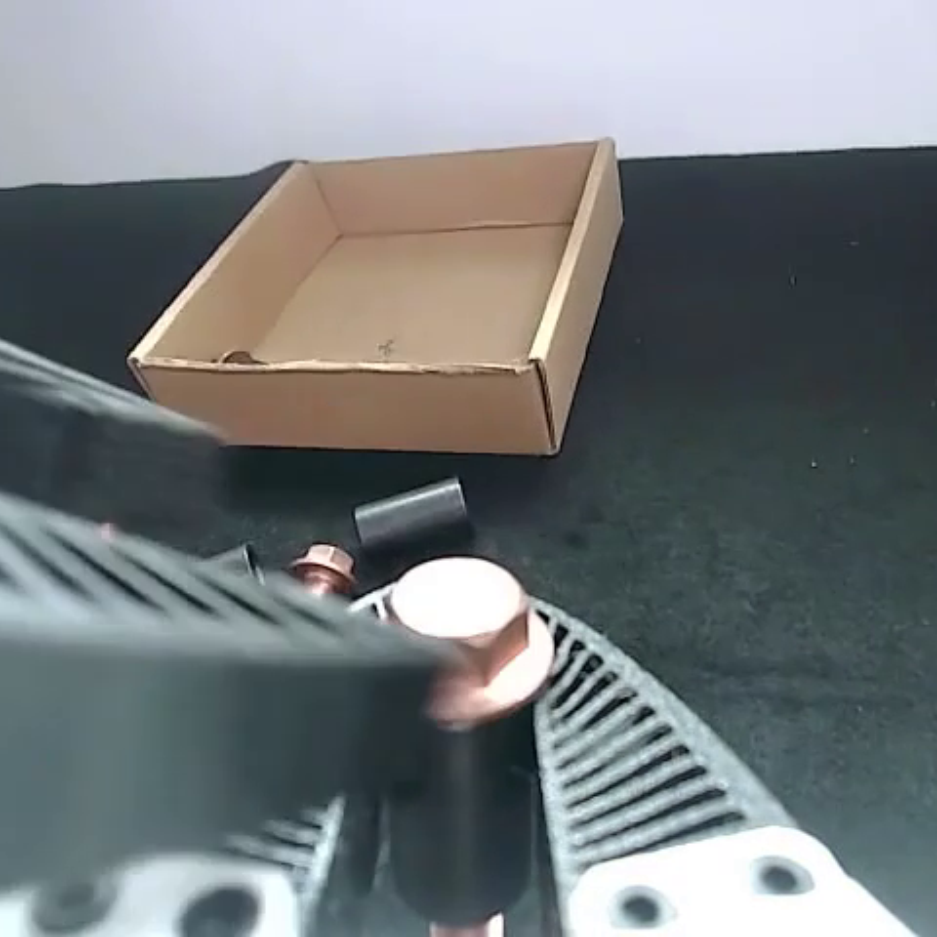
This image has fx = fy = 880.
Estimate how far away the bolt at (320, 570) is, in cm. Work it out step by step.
True size ~ 1.8 cm
Endpoints: (289, 570), (352, 570)
Size in pixels = 352 - 289 = 63 px
Depth = focal length * true size / size in pixels = 880 * 1.8 / 63 = 25.1 cm
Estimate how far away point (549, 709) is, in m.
0.10
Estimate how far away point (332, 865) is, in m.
0.08
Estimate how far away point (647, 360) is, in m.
0.32
